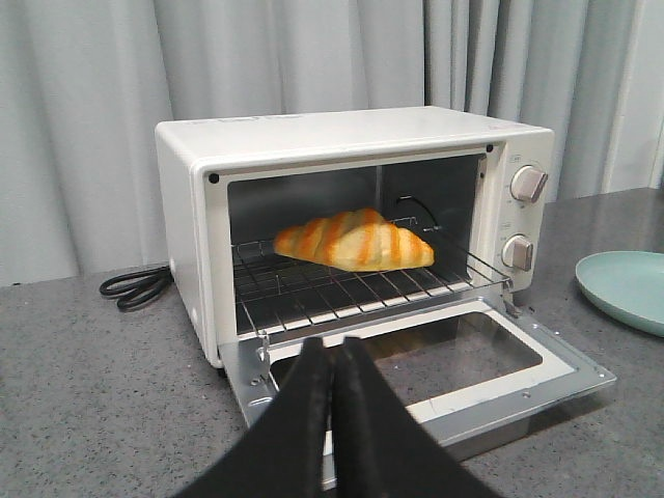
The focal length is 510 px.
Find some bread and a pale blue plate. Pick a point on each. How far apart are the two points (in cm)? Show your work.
Bread: at (354, 241), depth ≈ 47.1 cm
Pale blue plate: at (620, 282), depth ≈ 63.1 cm
Difference across the image ≈ 33.7 cm
Depth difference = 63.1 - 47.1 = 16.0 cm
Straight-line distance = √(difference across the image² + depth difference²) = √(33.7² + 16.0²) = 37.3 cm
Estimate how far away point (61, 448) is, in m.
0.383
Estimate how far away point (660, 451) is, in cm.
38.3
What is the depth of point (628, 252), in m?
0.664
